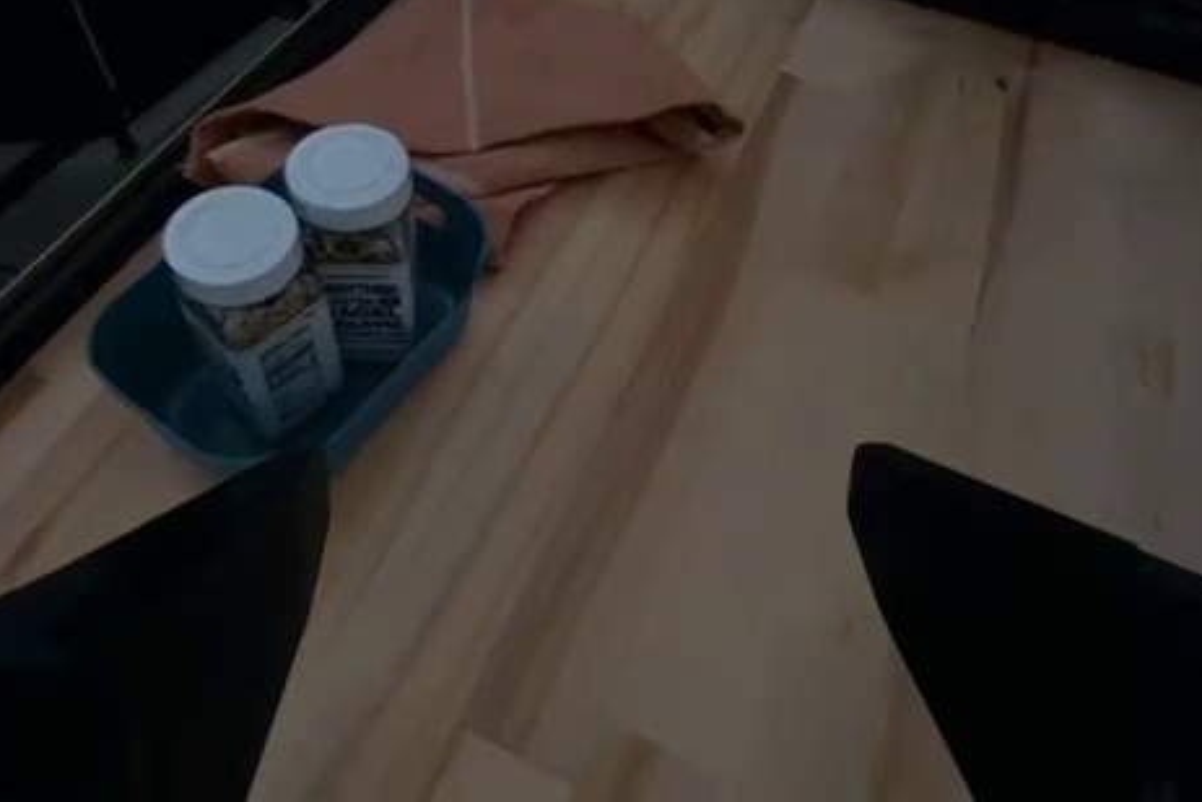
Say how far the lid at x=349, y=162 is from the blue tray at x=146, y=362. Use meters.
0.12 m
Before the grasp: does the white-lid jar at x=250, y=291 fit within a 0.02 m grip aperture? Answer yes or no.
No
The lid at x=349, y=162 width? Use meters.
0.04 m
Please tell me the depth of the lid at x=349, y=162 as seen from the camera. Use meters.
0.31 m
